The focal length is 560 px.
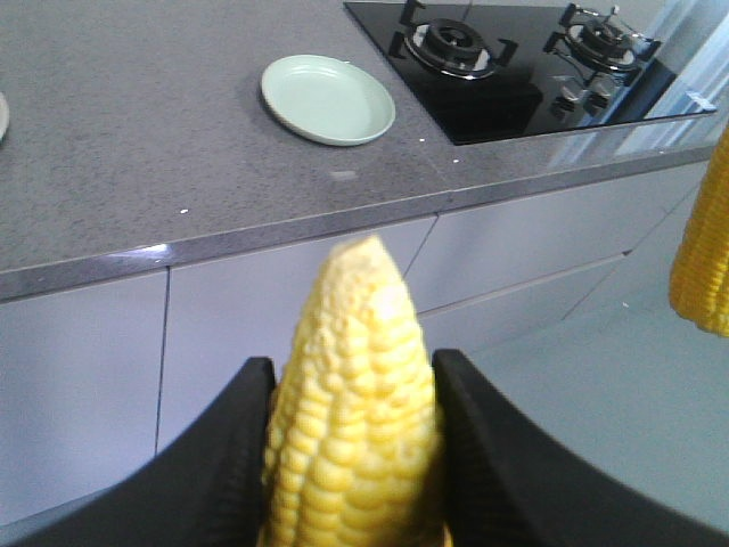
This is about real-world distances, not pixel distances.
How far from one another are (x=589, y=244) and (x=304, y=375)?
132.1 cm

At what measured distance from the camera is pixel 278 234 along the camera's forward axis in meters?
0.702

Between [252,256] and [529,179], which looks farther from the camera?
[529,179]

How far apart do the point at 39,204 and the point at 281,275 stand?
0.990 ft

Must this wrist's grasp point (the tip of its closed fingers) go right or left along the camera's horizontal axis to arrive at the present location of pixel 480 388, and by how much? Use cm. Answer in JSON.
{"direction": "right", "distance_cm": 2.2}

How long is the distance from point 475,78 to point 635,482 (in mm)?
1368

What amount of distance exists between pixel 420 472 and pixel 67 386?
2.500ft

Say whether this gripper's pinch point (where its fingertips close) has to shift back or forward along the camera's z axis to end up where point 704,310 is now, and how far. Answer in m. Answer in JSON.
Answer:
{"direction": "forward", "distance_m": 0.170}

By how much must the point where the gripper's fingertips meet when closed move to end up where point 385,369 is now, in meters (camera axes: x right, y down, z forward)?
(0.005, -0.010, -0.026)

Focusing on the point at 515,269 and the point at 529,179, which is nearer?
the point at 529,179

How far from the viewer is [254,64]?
882mm

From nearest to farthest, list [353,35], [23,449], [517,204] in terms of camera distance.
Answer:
[23,449] < [517,204] < [353,35]

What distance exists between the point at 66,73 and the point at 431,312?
79.2cm

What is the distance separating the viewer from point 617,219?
49.24 inches

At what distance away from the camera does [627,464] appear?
1.645 meters

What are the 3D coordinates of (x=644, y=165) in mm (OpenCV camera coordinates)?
(553, -157, 1070)

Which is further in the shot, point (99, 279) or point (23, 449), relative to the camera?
point (23, 449)

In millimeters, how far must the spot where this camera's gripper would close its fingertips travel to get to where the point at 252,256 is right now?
604

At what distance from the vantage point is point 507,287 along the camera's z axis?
1283 millimetres

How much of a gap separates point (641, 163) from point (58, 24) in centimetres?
99.6

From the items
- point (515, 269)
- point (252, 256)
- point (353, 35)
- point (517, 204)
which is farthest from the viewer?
point (515, 269)

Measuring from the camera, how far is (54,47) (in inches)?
30.19

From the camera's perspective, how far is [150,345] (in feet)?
2.476

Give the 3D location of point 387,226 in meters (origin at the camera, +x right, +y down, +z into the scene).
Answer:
(0.052, -0.033, 0.811)

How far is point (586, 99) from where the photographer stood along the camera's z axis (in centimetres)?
108.2

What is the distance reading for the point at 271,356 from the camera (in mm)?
933

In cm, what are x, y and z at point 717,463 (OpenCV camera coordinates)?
(110.5, 65.0, 170.5)
